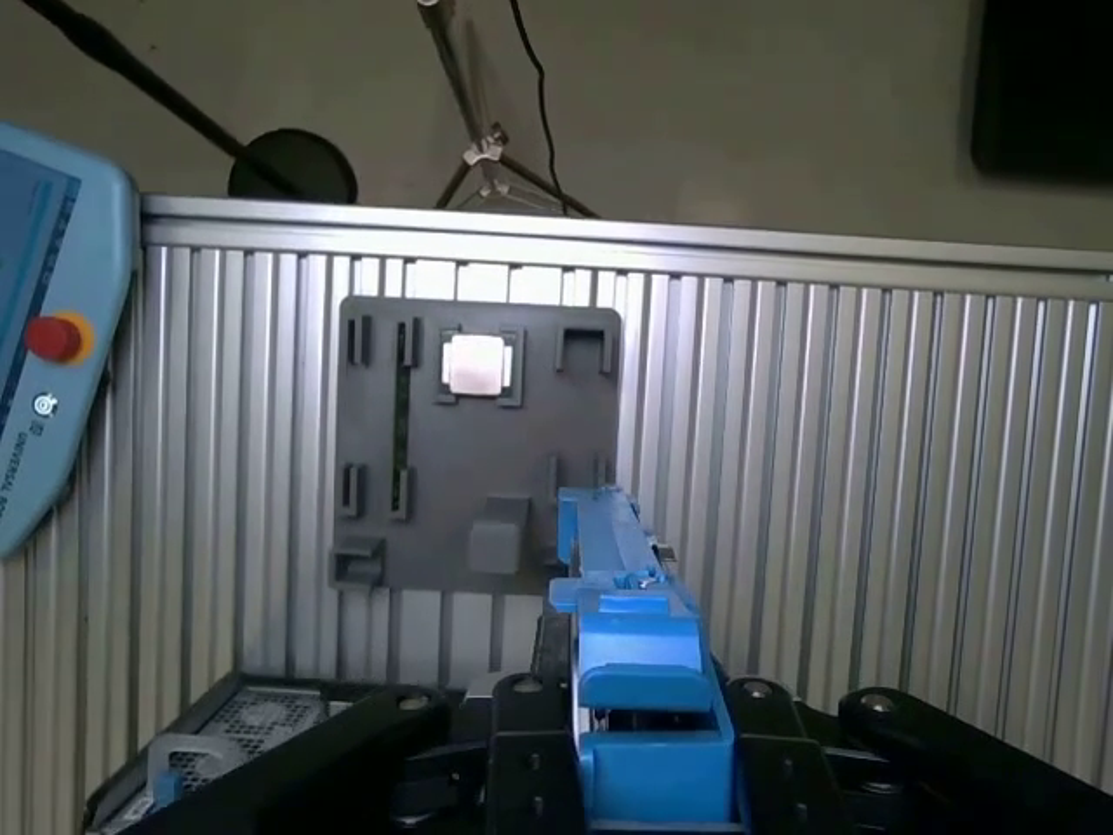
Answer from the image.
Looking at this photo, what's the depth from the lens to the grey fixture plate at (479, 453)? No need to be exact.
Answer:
20 inches
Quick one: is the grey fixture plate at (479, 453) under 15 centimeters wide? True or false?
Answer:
false
